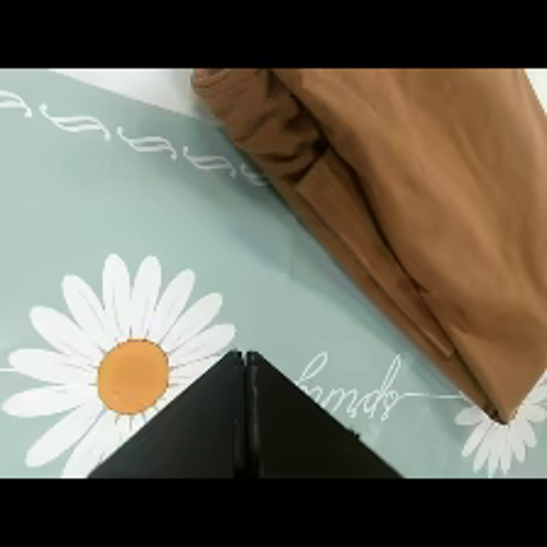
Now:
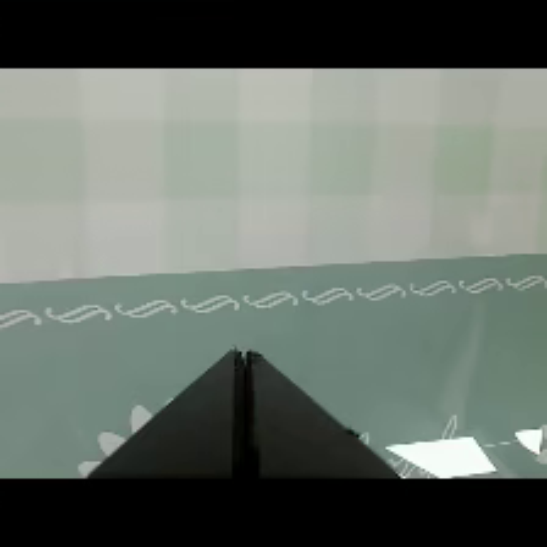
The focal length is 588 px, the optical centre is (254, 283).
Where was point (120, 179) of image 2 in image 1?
out of view
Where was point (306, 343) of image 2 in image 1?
[289, 236]
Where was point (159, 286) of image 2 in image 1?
[165, 124]
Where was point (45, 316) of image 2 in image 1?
[38, 110]
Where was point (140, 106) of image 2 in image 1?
out of view
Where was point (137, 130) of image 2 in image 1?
out of view
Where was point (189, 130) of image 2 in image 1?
out of view
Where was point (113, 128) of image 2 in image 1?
out of view
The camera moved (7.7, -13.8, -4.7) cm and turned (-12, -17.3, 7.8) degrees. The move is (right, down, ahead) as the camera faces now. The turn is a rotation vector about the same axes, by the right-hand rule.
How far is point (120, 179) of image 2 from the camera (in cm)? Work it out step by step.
Match in image 1: out of view, so can't triangulate
Estimated depth ≈ 29.5 cm
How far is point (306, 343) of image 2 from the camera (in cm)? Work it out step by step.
Match in image 1: (289, 236)
Lens distortion: small
Without the rotation = (289, 236) rotated by (12, 17.3, -7.8) degrees = (465, 82)
Parallax in y = 82 - 343 = -261 px
Pixels from centre = 82 - 283 = -201 px
Depth = (focal length · move down - pixels from centre · move ahead) / parallax = (588 · (-13.8) - (-201) · (-4.7)) / (-261) = (-8114.4 - 944.7) / (-261) = -9059.1 / (-261) = 34.7 cm
